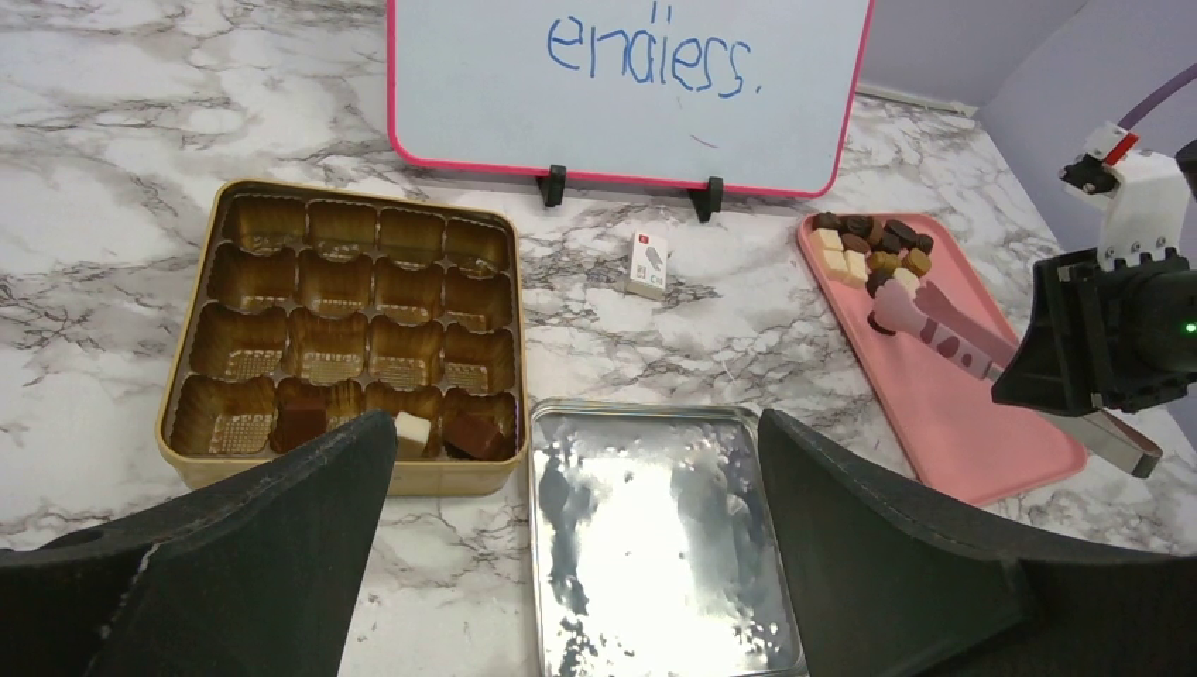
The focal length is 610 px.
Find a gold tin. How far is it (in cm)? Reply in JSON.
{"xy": [355, 310], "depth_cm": 39.3}
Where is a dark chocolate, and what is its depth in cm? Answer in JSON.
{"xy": [301, 423], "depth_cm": 32.7}
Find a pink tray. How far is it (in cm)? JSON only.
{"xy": [987, 452], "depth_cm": 54.6}
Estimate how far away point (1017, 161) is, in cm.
86.6
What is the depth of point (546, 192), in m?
0.499
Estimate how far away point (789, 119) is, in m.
0.562
